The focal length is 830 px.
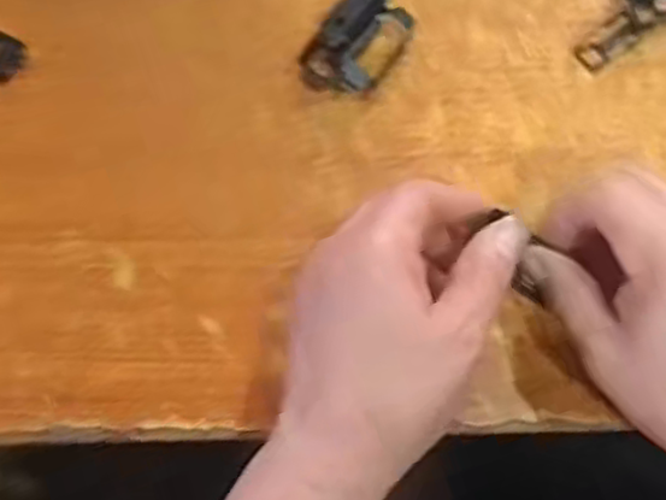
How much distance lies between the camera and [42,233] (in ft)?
1.27

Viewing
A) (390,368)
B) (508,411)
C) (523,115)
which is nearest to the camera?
(390,368)

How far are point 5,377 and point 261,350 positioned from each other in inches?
4.35

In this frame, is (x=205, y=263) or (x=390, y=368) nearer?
(x=390, y=368)

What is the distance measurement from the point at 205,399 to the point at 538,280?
6.04 inches

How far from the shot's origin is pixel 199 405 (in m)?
0.37

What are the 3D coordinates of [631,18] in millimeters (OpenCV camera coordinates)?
(153, -119, 412)

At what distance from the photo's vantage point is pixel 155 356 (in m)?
0.37

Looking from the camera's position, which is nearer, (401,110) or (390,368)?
(390,368)

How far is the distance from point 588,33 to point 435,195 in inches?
5.65

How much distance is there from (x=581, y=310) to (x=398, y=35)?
168 millimetres

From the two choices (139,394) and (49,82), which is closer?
(139,394)

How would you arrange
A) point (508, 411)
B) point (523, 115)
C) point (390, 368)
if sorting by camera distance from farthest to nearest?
point (523, 115) → point (508, 411) → point (390, 368)

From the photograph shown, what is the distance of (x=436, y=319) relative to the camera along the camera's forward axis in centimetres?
30.2

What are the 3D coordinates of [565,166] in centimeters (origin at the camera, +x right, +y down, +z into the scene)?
(11.2, -4.0, 39.2)

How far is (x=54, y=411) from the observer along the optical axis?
36.5 centimetres

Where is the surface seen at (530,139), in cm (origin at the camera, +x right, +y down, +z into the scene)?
(9.6, -5.4, 39.6)

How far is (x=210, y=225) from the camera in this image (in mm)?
390

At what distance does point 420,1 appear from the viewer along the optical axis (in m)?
0.42

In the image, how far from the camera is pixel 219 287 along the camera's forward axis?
38.2 cm

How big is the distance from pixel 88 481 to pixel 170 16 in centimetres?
31.1

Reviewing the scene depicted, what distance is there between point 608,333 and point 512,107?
14.0cm

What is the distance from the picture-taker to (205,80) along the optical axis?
1.349ft
